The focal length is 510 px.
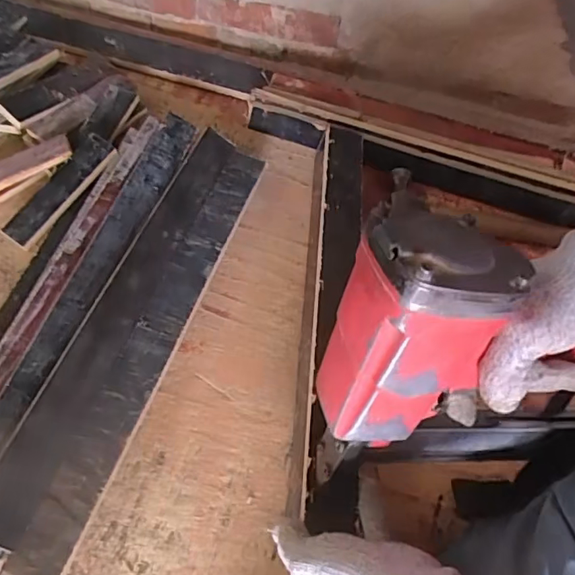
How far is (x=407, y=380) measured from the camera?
297 millimetres

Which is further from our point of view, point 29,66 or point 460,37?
point 460,37

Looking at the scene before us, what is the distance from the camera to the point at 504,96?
83.3 cm

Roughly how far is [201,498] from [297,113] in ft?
1.651

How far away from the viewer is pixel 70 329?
485 millimetres

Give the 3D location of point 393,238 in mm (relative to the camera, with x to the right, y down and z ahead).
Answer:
(55, -26, 266)

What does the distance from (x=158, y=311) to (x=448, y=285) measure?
353 mm

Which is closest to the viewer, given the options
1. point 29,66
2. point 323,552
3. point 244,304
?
point 323,552

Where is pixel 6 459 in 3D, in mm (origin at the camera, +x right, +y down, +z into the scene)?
(-233, 143, 423)

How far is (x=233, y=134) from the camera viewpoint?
733mm

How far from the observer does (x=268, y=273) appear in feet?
2.012

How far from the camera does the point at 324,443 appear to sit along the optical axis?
16.46 inches

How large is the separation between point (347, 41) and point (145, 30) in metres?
0.347

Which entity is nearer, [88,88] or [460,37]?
[88,88]

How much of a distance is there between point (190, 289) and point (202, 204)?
116 millimetres

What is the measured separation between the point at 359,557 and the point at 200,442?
0.685 feet

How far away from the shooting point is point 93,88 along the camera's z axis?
703 millimetres

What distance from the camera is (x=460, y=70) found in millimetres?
815

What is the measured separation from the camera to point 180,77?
2.518ft

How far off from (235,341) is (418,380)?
0.945 feet

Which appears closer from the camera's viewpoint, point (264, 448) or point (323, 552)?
point (323, 552)

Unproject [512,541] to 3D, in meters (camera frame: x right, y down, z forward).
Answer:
(0.168, 0.189, 0.403)

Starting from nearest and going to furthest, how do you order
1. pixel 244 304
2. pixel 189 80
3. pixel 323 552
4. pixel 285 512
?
pixel 323 552 < pixel 285 512 < pixel 244 304 < pixel 189 80
